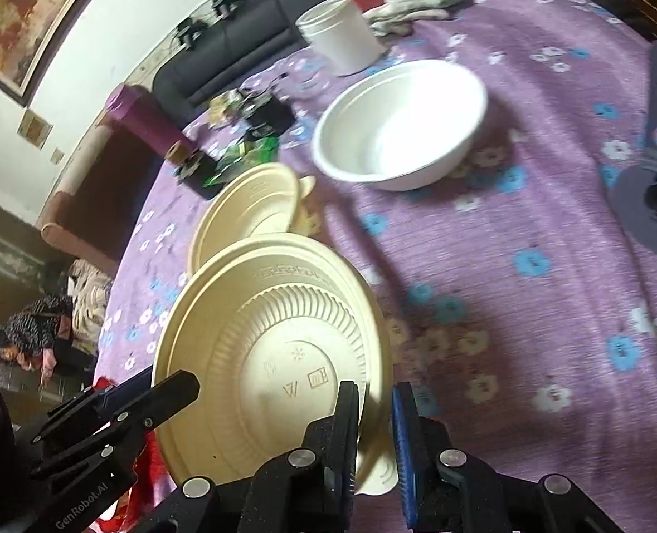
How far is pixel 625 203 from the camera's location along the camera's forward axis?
6.78 inches

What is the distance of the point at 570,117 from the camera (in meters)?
0.215

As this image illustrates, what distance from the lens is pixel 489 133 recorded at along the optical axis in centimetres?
26.0

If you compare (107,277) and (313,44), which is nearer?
(313,44)

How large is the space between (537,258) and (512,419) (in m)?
0.106

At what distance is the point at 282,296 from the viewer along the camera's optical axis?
197 mm

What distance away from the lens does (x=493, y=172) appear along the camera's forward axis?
0.243 metres

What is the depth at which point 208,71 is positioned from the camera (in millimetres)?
1337

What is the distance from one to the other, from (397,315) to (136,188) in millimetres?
1661

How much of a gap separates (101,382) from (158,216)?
31.9 cm

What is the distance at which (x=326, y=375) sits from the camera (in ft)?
0.567

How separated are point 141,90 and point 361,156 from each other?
1935 mm

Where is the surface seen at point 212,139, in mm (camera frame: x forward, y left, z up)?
(602, 226, 245)

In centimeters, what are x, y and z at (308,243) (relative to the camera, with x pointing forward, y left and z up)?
(16.3, 0.9, 1.1)

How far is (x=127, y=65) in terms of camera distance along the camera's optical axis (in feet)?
4.808

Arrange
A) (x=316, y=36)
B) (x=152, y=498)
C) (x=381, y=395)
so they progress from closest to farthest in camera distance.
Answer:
(x=381, y=395), (x=152, y=498), (x=316, y=36)

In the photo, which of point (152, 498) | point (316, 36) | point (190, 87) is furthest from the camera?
point (190, 87)

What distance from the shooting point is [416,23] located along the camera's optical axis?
409 mm

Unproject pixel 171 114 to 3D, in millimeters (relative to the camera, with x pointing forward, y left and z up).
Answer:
(1504, 818, 790)

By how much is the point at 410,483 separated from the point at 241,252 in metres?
0.151

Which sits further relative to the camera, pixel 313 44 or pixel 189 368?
pixel 313 44

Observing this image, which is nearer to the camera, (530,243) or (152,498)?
(530,243)

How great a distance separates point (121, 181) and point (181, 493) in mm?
1727
